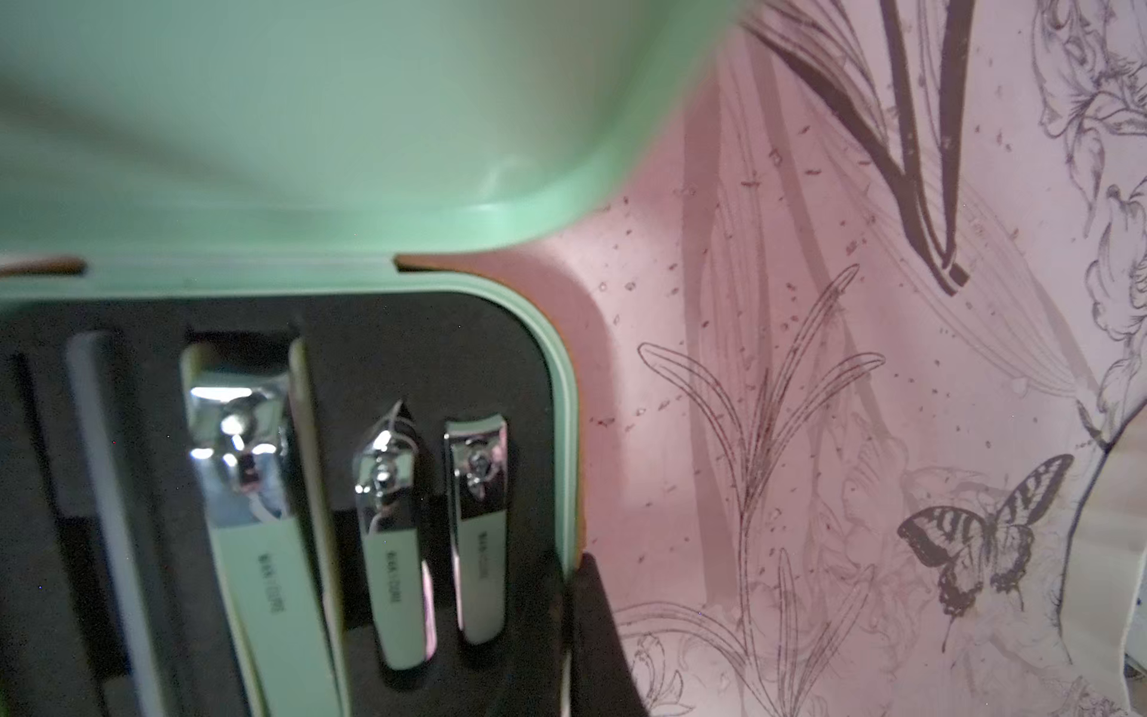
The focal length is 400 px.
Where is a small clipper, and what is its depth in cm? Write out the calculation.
Location: (475, 439)
Opposite edges: (475, 421), (485, 642)
Span in pixels = sqrt((485 - 475)^2 + (642 - 421)^2) = 221 px
True span: about 5.1 cm
Depth = focal length * true span / span in pixels = 400 * 5.1 / 221 = 9.2 cm
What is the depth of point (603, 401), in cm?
10.5
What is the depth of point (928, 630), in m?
0.160
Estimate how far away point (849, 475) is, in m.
0.135
